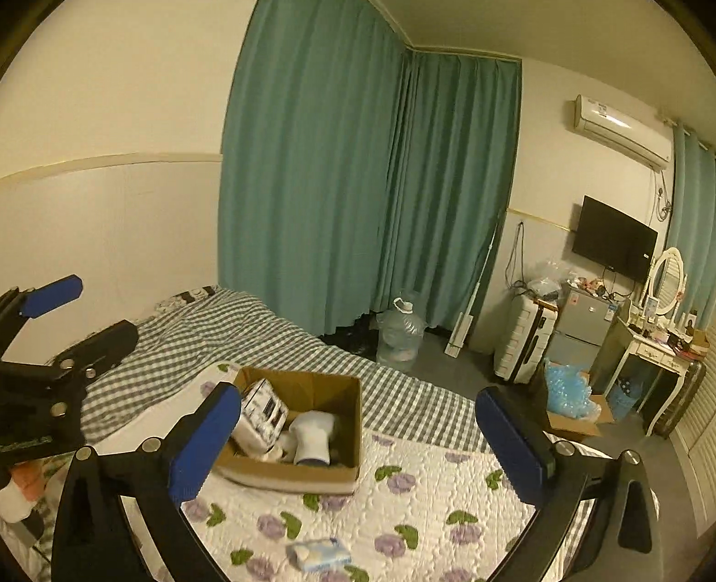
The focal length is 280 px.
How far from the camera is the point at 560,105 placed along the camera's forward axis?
1.358 metres

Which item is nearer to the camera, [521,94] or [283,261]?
[283,261]

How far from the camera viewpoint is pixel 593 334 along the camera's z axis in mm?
1327

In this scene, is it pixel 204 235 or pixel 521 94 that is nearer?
pixel 204 235

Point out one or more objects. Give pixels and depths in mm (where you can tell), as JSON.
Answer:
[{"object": "water jug", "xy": [400, 335]}, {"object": "open cardboard box", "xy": [345, 400], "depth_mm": 493}, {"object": "suitcase", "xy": [519, 340], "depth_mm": 1569}, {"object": "grey checked blanket", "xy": [249, 335], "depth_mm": 714}, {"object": "small fridge", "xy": [579, 330], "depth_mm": 1375}, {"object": "flowered quilt", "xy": [428, 500], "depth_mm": 344}]

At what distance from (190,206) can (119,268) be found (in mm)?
296

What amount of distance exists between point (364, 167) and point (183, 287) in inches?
52.43

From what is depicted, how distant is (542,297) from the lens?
4.920 ft

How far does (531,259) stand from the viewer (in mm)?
1778

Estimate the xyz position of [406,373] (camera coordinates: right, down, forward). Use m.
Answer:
(0.318, 0.536, 1.782)

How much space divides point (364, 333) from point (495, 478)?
1700 millimetres

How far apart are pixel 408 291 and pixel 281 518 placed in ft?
6.844

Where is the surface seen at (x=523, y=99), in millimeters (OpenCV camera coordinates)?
(1247, -1467, 1500)

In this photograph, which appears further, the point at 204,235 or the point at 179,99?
the point at 204,235

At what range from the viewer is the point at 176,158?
64.1 centimetres

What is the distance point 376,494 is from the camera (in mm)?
365

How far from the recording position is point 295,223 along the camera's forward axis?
1312 mm

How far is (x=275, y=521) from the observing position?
303mm
